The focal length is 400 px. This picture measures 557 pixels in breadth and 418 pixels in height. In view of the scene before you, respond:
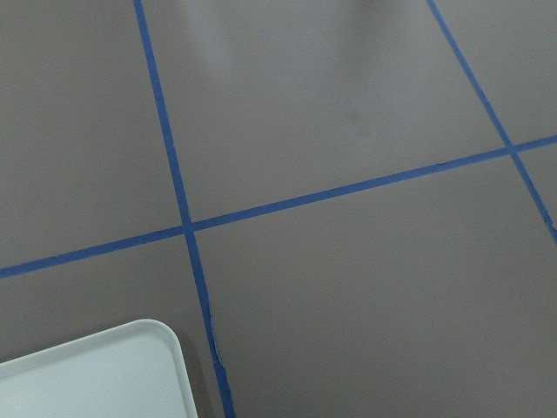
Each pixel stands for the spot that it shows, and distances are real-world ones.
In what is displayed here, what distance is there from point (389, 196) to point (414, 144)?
7.8 centimetres

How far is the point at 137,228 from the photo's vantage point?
421 millimetres

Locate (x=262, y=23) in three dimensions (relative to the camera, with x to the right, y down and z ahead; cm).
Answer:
(-2.2, -24.7, 53.2)

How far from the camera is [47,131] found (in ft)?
1.474

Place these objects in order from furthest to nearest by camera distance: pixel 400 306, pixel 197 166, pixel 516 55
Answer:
pixel 516 55 → pixel 197 166 → pixel 400 306

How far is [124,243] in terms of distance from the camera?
414mm

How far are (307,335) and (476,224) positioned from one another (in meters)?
0.232

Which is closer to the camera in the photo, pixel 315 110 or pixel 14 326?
pixel 14 326

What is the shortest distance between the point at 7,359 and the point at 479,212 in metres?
0.506

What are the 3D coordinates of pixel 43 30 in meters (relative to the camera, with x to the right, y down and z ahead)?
(-0.290, -0.223, 0.496)

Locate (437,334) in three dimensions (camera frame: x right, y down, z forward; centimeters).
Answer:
(16.1, 12.6, 41.2)

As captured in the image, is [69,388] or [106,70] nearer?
[69,388]

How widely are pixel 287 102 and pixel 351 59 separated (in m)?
0.109

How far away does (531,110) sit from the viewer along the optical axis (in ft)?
1.719

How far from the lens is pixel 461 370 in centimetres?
40.2

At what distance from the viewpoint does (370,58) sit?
0.528m

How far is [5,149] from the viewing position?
43.8 cm

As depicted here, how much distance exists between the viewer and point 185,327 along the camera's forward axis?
0.392m

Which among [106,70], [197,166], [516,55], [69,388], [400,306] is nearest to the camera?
[69,388]

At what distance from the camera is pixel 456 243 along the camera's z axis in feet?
1.473

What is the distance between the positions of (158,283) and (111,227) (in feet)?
0.256

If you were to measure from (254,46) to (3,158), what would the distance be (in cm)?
31.8

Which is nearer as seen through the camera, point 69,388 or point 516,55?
point 69,388
